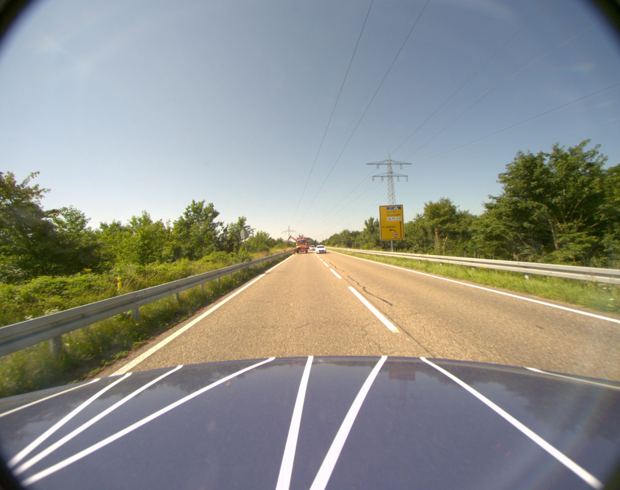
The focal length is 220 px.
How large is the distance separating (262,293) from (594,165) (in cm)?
1842

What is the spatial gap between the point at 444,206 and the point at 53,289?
86.9 feet

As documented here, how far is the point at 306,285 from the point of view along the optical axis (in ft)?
29.7

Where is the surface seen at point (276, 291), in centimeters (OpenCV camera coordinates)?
(-129, 162, 800)

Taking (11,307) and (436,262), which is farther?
(436,262)

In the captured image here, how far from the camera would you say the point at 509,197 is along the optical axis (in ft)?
41.7

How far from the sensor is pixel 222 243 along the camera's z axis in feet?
115

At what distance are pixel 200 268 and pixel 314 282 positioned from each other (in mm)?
8059

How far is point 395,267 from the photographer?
547 inches

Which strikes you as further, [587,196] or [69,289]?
[587,196]

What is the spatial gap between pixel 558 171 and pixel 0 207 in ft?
79.9

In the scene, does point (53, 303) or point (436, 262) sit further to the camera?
point (436, 262)

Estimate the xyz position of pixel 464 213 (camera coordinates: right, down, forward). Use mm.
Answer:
(17834, -4009, 25373)

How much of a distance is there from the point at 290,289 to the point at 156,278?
21.8 feet

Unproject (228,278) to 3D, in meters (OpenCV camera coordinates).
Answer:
(-3.68, 1.37, 9.72)

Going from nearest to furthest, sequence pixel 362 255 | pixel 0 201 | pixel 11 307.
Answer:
1. pixel 11 307
2. pixel 0 201
3. pixel 362 255

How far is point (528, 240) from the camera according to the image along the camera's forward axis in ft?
47.2

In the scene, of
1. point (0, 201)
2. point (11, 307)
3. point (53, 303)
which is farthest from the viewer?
point (0, 201)

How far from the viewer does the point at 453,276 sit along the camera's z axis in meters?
8.62

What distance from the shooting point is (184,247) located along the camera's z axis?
18.1m

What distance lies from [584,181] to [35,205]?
1022 inches

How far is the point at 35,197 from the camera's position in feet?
28.6

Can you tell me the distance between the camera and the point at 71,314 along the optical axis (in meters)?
6.00
